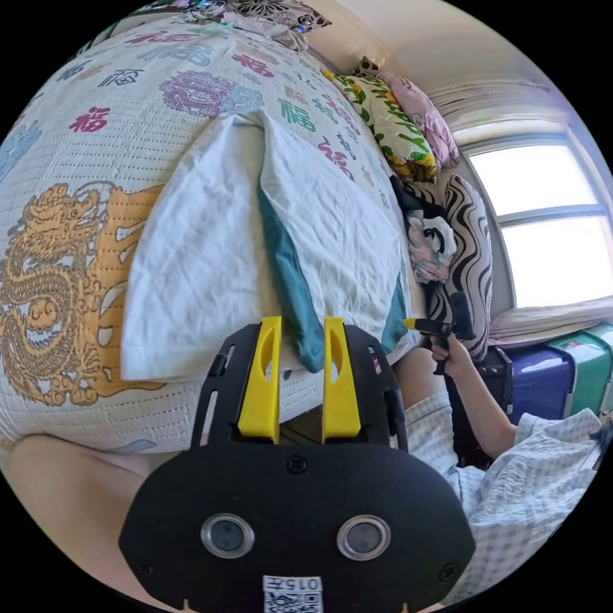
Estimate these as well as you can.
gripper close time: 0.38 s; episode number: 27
Tell me the distance from the viewpoint to pixel <177, 308>. Answer in mm.
The estimated depth of pixel <177, 308> from the camera is 118 mm.
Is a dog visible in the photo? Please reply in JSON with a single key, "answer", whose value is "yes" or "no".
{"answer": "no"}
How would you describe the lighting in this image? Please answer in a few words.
Bright daylight, with overexposed window panes.
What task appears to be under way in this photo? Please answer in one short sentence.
A person appears to be using hand-held grippers to arrange or fold a garment.
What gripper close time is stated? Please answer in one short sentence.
The stated gripper close time is 0.38 s.
Give me the depth of the spot @ <203, 251>. Answer in mm.
From where the picture was taken, the spot @ <203, 251> is about 136 mm away.
